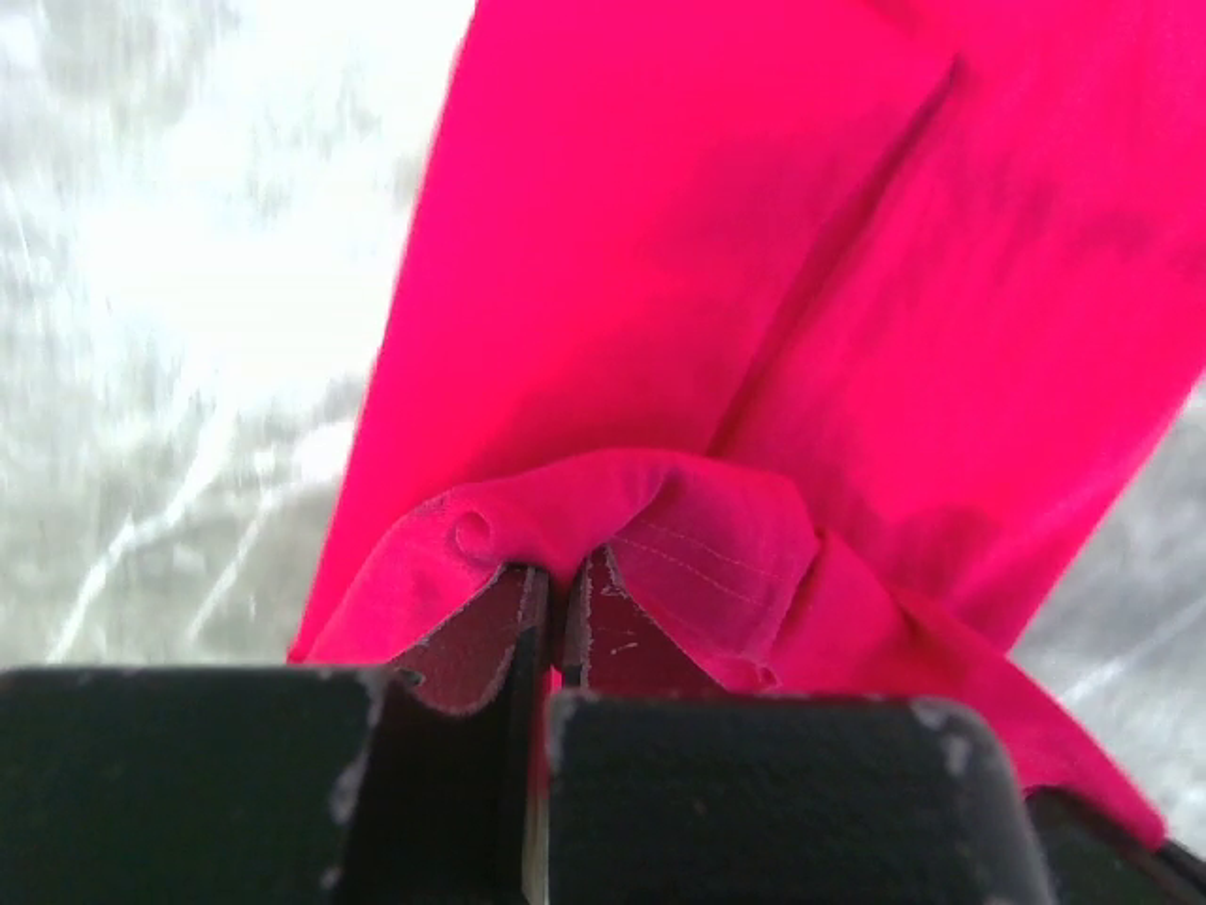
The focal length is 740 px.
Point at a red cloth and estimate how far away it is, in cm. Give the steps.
Position in the image: (801, 302)
Edge pixels: (406, 258), (1171, 421)
Apparent size = sqrt((1171 - 406)^2 + (421 - 258)^2) = 782 px
Real size ≈ 21.4 cm
Distance from the camera = focal length * real size / apparent size = 740 * 21.4 / 782 = 20.3 cm
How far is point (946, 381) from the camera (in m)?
0.20
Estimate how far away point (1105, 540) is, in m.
0.23
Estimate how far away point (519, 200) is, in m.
0.17
